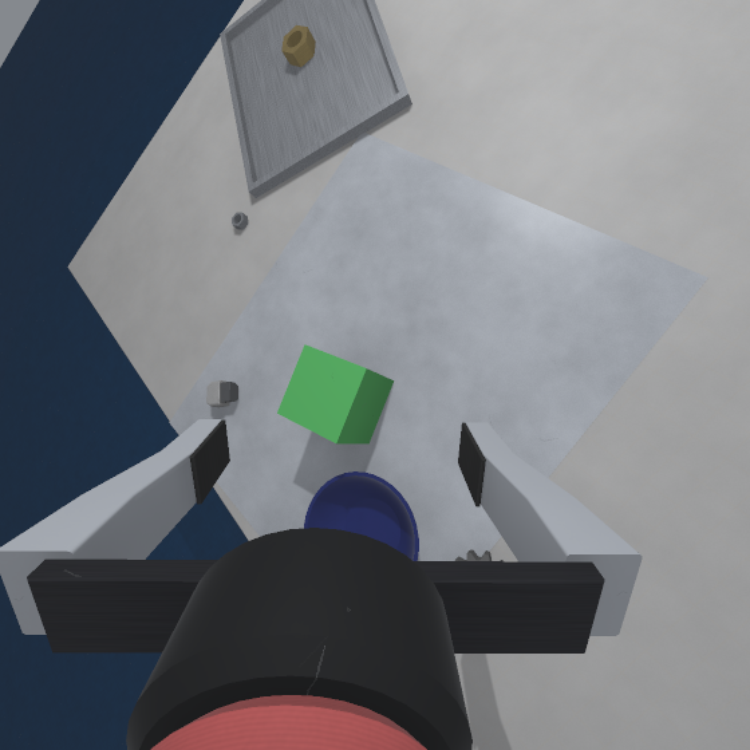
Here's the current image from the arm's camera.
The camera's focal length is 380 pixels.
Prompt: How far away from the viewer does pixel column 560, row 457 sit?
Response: Approx. 10.3 in

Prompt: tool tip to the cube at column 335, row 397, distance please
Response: Approx. 4.4 in

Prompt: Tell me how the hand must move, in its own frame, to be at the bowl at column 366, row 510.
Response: 0.3 in to the right, 4.8 in down, 4.3 in forward

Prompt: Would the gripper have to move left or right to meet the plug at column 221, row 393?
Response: Left

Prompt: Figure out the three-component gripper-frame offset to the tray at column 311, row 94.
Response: 2.1 in to the left, 9.6 in up, 13.5 in forward

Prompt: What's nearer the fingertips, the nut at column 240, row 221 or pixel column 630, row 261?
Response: Pixel column 630, row 261

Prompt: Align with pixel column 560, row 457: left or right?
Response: Right

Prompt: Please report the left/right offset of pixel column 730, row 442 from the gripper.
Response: 9.1 in to the right

